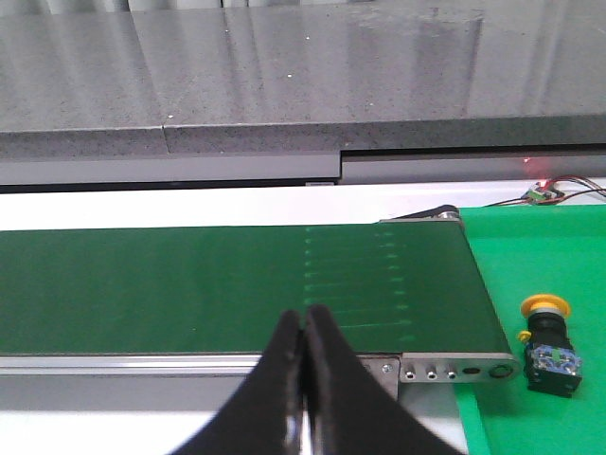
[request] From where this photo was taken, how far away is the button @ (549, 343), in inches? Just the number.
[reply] 14.5
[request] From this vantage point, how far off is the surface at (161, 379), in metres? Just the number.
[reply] 0.407
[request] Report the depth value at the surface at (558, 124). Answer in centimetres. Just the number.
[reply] 55.6
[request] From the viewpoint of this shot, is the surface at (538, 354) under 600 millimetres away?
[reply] yes
